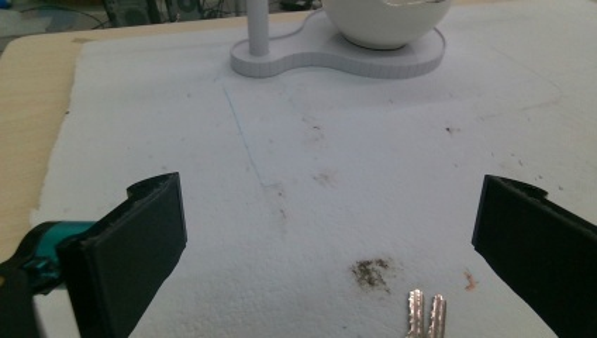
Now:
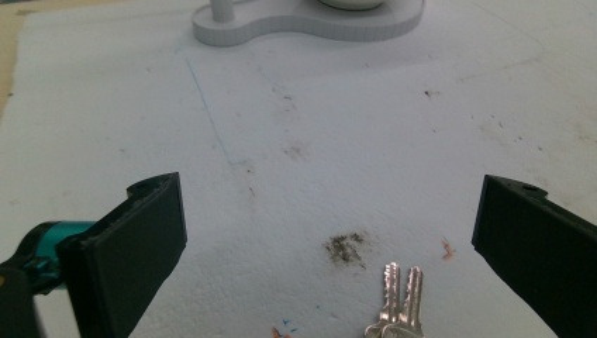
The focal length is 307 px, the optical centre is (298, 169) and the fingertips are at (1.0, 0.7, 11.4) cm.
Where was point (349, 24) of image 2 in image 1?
[375, 62]
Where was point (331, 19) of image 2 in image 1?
[358, 57]
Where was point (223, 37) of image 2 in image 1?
[257, 69]
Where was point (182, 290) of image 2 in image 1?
[216, 302]
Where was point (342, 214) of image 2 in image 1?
[368, 240]
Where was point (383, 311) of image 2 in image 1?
[407, 336]
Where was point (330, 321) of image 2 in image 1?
out of view
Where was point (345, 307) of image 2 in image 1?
[371, 330]
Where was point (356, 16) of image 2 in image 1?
[381, 55]
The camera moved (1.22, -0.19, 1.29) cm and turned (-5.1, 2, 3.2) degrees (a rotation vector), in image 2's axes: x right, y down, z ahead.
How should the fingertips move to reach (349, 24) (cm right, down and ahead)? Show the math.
Match in image 1: (375, 62)
Lens distortion: small
Without the rotation = (375, 62) rotated by (5.1, -2, -3.2) degrees = (359, 27)
Shift in x = 359 - 349 = 10 px
Pixels from centre = 359 - 298 = 61 px
Depth = (focal length * move right - pixels from centre * move ahead) / shift = (307 * 1.22 - 61 * 1.29) / 10 = (374.54 - 78.69) / 10 = 295.85 / 10 = 29.6 cm
Right of the camera = (x - centre x) * depth / focal length = (349 - 298) * 29.6 / 307 = 4.9 cm
Down from the camera = (y - centre y) * depth / focal length = (24 - 169) * 29.6 / 307 = -14.0 cm
From the fingertips = (right, down, depth) - fingertips = (4.9, -14.0, 29.6) - (1.0, 0.7, 11.4) = (3.9, -14.7, 18.2) cm
Would the fingertips close on that exact spot? no
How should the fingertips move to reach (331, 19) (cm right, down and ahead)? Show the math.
Match in image 1: (358, 57)
Lens distortion: small
Without the rotation = (358, 57) rotated by (5.1, -2, -3.2) degrees = (342, 23)
Shift in x = 342 - 331 = 11 px
Pixels from centre = 342 - 298 = 44 px
Depth = (focal length * move right - pixels from centre * move ahead) / shift = (307 * 1.22 - 44 * 1.29) / 11 = (374.54 - 56.76) / 11 = 317.78 / 11 = 28.9 cm
Right of the camera = (x - centre x) * depth / focal length = (331 - 298) * 28.9 / 307 = 3.1 cm
Down from the camera = (y - centre y) * depth / focal length = (19 - 169) * 28.9 / 307 = -14.1 cm
From the fingertips = (right, down, depth) - fingertips = (3.1, -14.1, 28.9) - (1.0, 0.7, 11.4) = (2.1, -14.8, 17.5) cm
Would the fingertips close on that exact spot? no
